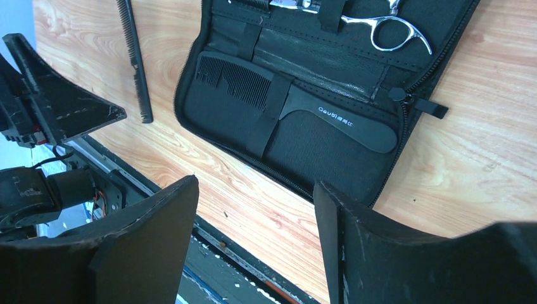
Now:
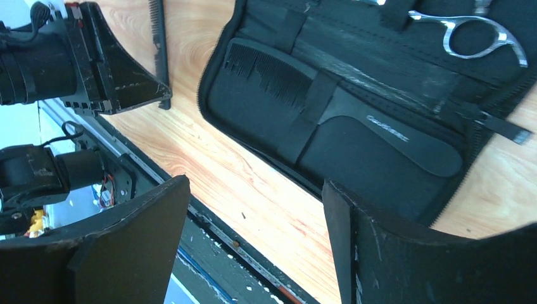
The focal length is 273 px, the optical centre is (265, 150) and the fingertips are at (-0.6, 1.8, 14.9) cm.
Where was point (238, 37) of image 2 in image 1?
[206, 50]
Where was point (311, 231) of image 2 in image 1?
[286, 221]
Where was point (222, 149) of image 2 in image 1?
[201, 153]
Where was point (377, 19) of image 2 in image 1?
[317, 25]
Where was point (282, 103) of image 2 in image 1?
[247, 104]
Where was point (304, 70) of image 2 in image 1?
[263, 74]
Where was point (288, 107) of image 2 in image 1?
[253, 107]
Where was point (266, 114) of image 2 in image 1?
[235, 116]
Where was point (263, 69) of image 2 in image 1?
[229, 76]
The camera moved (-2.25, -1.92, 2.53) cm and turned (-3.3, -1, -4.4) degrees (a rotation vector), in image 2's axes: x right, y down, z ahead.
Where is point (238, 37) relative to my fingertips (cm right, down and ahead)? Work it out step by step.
Match in image 1: (206, 50)
Lens distortion: small
Without the rotation = (206, 50) rotated by (3.3, 1, 4.4) degrees = (218, 28)
Parallax in x = 218 − 238 = -20 px
Pixels from centre = 218 − 265 = -47 px
Depth = (focal length × move right − pixels from centre × move ahead) ÷ parallax = (273 × (-2.25) − (-47) × 2.53) ÷ (-20) = (-614.25 − (-118.91)) ÷ (-20) = -495.34 ÷ (-20) = 24.8 cm
Right of the camera = (x − centre x) × depth ÷ focal length = (238 − 265) × 24.8 ÷ 273 = -2.5 cm
Down from the camera = (y − centre y) × depth ÷ focal length = (37 − 150) × 24.8 ÷ 273 = -10.3 cm
Offset = (right, down, depth) − fingertips = (-2.5, -10.3, 24.8) − (-0.6, 1.8, 14.9) = (-1.9, -12.1, 9.9) cm
If I closed now, would that point be between the fingertips? no
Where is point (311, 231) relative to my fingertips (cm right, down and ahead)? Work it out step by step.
Match in image 1: (286, 221)
Lens distortion: small
Without the rotation = (286, 221) rotated by (3.3, 1, 4.4) degrees = (286, 206)
Parallax in x = 286 − 311 = -25 px
Pixels from centre = 286 − 265 = 21 px
Depth = (focal length × move right − pixels from centre × move ahead) ÷ parallax = (273 × (-2.25) − 21 × 2.53) ÷ (-25) = (-614.25 − 53.13) ÷ (-25) = -667.38 ÷ (-25) = 26.7 cm
Right of the camera = (x − centre x) × depth ÷ focal length = (311 − 265) × 26.7 ÷ 273 = 4.5 cm
Down from the camera = (y − centre y) × depth ÷ focal length = (231 − 150) × 26.7 ÷ 273 = 7.9 cm
Offset = (right, down, depth) − fingertips = (4.5, 7.9, 26.7) − (-0.6, 1.8, 14.9) = (5.1, 6.1, 11.8) cm
If I closed now, would that point be between the fingertips? no
